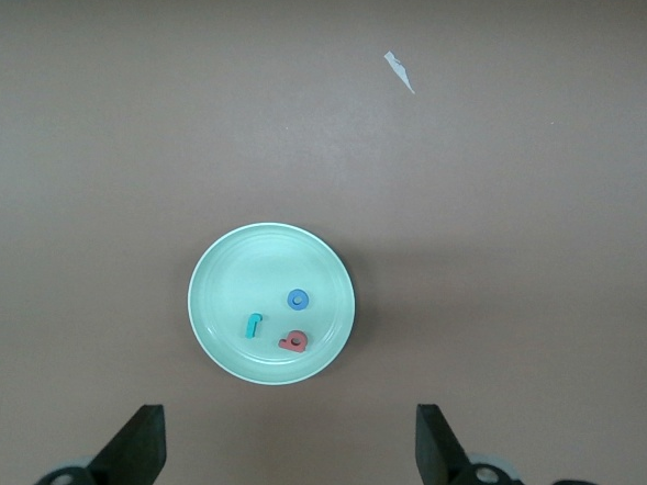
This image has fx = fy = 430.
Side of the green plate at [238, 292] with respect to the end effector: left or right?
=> left
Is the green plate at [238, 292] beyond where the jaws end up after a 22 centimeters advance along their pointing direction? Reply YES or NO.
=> YES
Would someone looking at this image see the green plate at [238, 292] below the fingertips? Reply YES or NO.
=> NO
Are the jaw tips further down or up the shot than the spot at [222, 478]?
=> up
